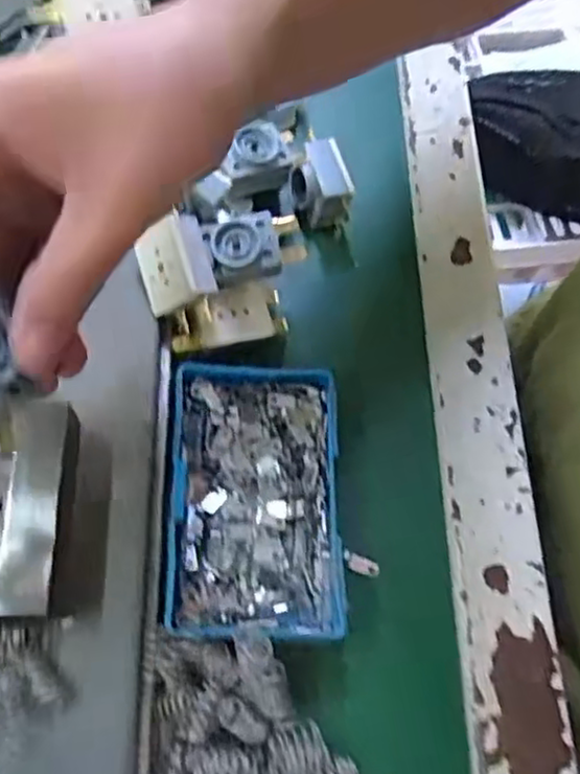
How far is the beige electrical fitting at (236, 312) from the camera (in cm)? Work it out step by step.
Edge pixels: (170, 337), (281, 308)
Actual size ≈ 5.4 cm
Apparent size = √((281 − 170)² + (337 − 308)²) = 115 px
Focal length ≈ 710 px
Depth = focal length × actual size / apparent size = 710 × 5.4 / 115 = 33.3 cm
